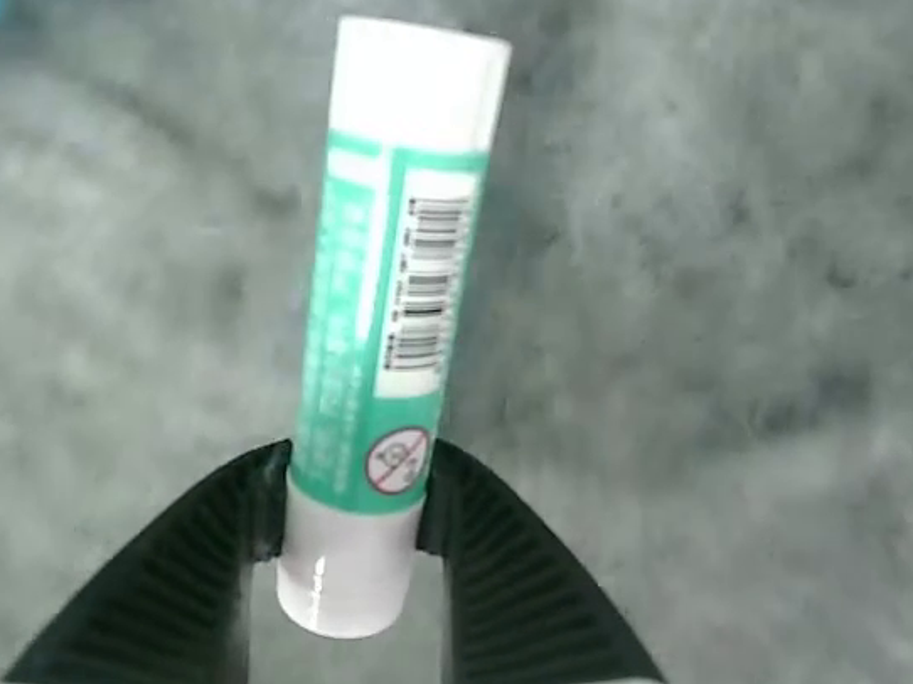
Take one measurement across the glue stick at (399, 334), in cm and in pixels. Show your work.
Real size ≈ 2.0 cm
Endpoints: (309, 321), (452, 342)
Apparent size = √((452 - 309)² + (342 - 321)²) = 145 px
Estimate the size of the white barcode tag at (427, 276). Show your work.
Real size ≈ 3.0 cm
Endpoints: (410, 395), (442, 172)
Apparent size = √((442 - 410)² + (395 - 172)²) = 225 px
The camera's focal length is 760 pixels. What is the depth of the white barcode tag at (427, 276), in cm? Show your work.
Depth = focal length × real size / apparent size = 760 × 3.0 / 225 = 10.1 cm
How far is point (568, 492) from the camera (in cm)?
14.8
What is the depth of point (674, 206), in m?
0.123
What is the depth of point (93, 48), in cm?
11.2
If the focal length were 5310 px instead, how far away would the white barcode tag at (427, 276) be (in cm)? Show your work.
Depth = focal length × real size / apparent size = 5310 × 3.0 / 225 = 70.8 cm
